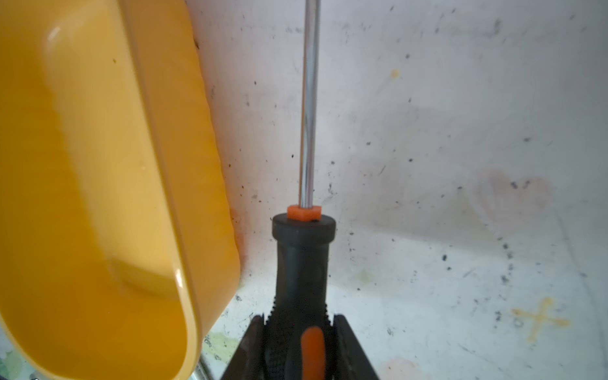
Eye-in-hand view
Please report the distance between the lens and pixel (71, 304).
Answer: 16.5 centimetres
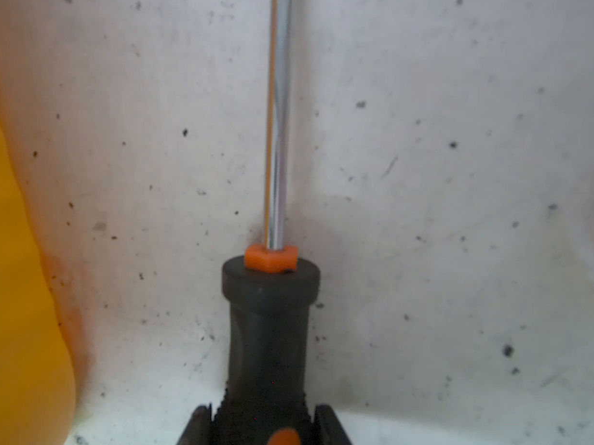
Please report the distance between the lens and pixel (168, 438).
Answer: 11.0 centimetres
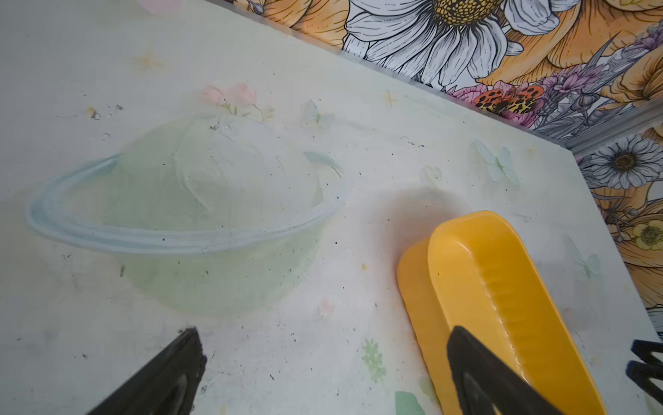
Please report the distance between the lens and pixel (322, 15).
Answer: 38.0 centimetres
